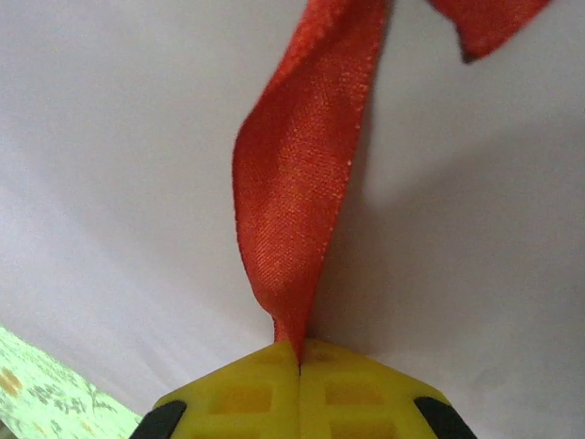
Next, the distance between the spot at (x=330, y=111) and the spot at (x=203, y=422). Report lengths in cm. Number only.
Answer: 6
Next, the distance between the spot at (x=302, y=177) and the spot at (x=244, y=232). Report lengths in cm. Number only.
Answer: 2
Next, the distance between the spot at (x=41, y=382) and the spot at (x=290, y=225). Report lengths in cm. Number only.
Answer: 36
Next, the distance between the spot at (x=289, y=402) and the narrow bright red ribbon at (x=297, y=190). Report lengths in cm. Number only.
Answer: 4
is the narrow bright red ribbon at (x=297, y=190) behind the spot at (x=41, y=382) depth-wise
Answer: No
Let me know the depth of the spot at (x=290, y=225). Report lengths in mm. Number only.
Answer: 77
